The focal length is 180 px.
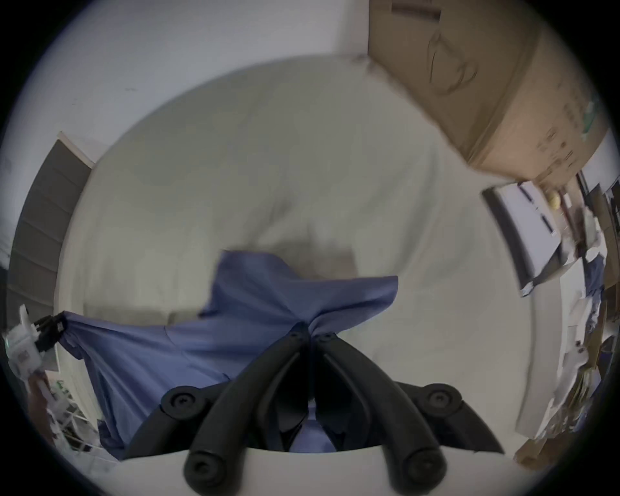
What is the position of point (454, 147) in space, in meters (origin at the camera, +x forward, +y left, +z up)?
(0.210, -0.238, 0.167)

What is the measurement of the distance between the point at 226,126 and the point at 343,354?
361 millimetres

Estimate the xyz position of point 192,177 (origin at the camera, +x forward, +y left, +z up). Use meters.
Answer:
(0.223, 0.173, 0.104)

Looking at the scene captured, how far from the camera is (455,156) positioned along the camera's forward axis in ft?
0.666

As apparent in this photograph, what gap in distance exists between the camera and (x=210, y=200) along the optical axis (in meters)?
0.204

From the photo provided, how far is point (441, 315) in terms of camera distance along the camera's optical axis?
0.468ft

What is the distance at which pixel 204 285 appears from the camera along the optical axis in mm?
170

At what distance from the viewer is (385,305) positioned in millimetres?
145

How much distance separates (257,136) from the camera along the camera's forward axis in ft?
0.771

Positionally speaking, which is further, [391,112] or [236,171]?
[391,112]

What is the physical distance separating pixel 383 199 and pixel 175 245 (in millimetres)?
251

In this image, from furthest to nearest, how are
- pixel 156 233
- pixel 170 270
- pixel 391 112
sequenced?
pixel 391 112
pixel 156 233
pixel 170 270

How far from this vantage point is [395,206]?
7.12 inches

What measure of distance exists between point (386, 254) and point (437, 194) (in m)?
0.111

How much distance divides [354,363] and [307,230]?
0.134 m

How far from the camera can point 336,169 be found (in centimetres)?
20.1

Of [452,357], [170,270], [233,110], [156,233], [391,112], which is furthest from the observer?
[233,110]

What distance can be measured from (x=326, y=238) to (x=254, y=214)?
0.266 ft

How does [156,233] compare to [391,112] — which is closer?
[156,233]

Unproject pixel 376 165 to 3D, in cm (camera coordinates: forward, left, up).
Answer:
(19.9, -8.0, 10.0)

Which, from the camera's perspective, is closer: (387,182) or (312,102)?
(387,182)

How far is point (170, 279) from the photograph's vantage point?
0.176 meters

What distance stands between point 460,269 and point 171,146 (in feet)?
1.712
